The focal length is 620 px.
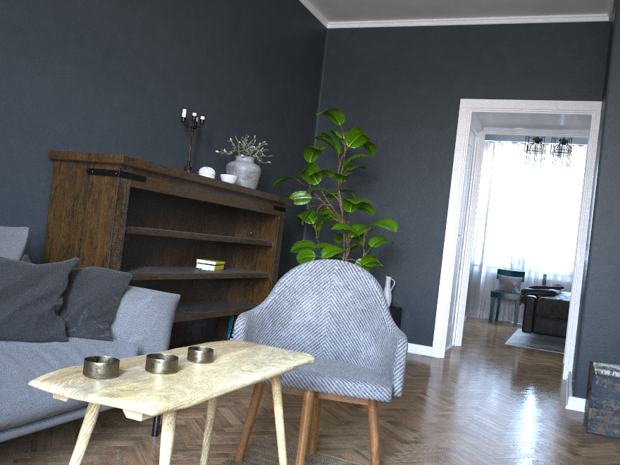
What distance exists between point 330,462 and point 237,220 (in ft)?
8.30

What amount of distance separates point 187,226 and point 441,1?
2.91 meters

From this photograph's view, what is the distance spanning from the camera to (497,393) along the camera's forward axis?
421 cm

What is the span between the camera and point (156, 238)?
384 cm

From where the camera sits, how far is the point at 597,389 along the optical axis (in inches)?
135

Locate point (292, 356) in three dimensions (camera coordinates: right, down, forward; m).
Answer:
(-0.05, 0.35, 1.75)

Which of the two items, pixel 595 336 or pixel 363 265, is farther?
pixel 363 265

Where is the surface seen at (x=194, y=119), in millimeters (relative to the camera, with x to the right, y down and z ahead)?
(-721, -708, 3923)

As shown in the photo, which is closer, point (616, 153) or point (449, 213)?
point (616, 153)

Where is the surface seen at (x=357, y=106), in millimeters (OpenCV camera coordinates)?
(449, -1192, 5895)

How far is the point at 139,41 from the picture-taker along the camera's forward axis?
3591 mm

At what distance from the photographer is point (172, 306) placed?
102 inches

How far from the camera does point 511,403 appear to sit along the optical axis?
3956mm

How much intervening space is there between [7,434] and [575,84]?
4.90 meters

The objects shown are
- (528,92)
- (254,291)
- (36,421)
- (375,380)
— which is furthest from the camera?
(528,92)

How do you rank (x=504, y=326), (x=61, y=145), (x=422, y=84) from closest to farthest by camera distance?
(x=61, y=145) → (x=422, y=84) → (x=504, y=326)

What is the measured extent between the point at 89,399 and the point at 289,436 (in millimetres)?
1746

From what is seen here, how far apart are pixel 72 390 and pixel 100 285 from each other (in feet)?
4.21

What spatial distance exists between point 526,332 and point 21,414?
5974 millimetres

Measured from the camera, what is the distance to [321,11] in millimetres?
5783

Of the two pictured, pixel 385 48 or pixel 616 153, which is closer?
pixel 616 153

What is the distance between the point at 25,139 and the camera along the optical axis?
2926 millimetres

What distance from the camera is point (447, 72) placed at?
5.59 meters
